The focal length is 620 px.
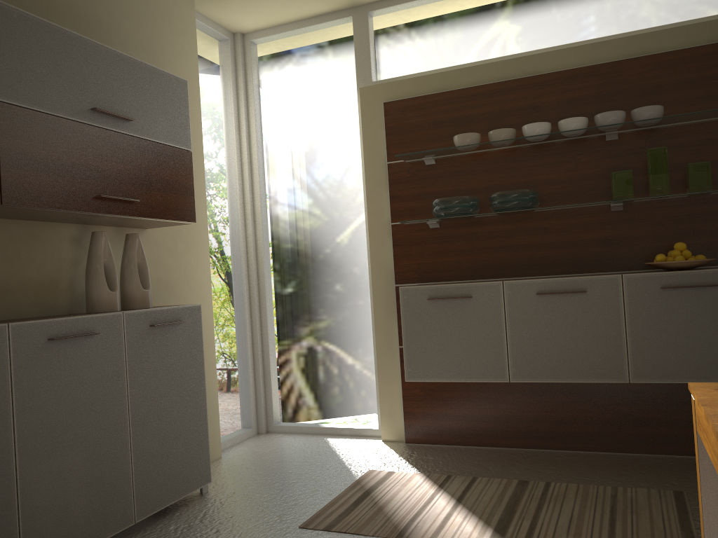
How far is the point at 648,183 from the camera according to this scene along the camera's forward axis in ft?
11.1

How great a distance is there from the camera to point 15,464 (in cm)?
230

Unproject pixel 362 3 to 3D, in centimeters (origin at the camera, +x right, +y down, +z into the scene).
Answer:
(3, -183, 428)

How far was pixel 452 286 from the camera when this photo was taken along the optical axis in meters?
3.59

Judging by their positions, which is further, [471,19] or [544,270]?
[471,19]

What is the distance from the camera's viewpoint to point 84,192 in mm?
2679

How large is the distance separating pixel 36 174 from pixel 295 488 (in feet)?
6.58

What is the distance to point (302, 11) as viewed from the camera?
435 centimetres

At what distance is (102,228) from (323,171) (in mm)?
1718

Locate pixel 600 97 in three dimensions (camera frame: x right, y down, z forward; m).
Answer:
(1.40, -1.00, 3.60)

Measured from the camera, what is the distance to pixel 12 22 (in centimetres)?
241

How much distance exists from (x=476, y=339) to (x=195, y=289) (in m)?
1.74

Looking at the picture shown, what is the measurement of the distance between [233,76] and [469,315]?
8.34 ft

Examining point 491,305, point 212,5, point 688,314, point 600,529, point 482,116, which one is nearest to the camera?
point 600,529

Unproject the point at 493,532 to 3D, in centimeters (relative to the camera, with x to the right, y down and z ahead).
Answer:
(56, 110, 260)

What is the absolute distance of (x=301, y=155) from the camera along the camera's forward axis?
4.52 metres

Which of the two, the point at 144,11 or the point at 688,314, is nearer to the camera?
the point at 688,314

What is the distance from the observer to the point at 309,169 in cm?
450

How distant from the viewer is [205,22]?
433 centimetres

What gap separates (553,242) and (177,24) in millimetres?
2682

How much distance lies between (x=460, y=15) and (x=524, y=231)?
59.3 inches

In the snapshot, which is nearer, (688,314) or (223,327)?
(688,314)

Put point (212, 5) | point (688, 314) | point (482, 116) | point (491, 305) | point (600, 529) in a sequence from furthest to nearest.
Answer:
point (212, 5) → point (482, 116) → point (491, 305) → point (688, 314) → point (600, 529)
